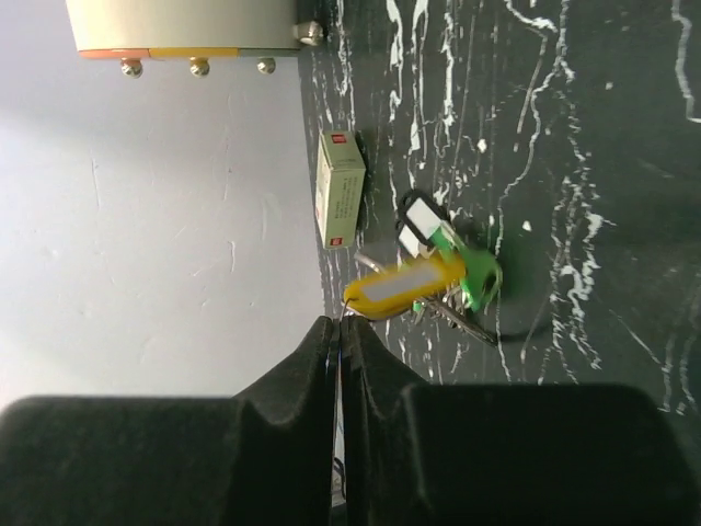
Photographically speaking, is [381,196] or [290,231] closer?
[381,196]

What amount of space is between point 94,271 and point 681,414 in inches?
30.94

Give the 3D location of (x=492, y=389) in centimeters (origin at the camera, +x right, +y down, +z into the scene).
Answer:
(1.1, 1.0, 3.4)

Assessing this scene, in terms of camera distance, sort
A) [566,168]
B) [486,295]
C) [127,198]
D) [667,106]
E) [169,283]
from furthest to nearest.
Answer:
[169,283]
[127,198]
[486,295]
[566,168]
[667,106]

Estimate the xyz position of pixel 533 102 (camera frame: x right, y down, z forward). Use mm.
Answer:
(71, -64, 167)

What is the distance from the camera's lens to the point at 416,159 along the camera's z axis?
0.282 metres

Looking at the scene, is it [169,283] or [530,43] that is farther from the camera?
[169,283]

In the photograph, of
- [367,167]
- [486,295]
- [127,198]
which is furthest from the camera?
[127,198]

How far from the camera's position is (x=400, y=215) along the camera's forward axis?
321mm

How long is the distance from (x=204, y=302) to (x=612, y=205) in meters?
0.707

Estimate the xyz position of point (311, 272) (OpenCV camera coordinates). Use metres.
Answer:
(-0.072, 0.009, 0.778)

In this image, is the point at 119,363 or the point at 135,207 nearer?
the point at 135,207

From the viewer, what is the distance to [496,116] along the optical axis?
191 millimetres

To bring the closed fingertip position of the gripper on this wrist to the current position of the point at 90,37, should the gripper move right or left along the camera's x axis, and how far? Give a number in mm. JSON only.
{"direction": "left", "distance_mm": 236}

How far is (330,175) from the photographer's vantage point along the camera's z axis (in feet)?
1.225

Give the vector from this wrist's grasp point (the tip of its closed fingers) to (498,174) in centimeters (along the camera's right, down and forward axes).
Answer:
(7.6, -5.9, 4.8)

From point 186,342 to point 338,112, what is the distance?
51.9 centimetres

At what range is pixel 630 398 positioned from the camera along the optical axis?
0.109ft

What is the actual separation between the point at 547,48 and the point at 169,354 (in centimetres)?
76.8

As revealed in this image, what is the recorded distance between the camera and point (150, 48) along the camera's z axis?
0.389 metres

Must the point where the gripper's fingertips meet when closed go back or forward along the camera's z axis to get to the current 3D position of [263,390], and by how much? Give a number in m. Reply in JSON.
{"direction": "back", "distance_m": 0.066}

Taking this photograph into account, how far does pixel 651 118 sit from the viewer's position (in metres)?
0.122

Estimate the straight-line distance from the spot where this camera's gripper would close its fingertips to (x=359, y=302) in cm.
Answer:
1.2

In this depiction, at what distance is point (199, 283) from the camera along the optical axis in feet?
2.419

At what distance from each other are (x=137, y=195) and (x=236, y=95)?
0.216 meters

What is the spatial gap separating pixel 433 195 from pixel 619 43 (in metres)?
0.144

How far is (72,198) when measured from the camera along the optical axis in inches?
25.23
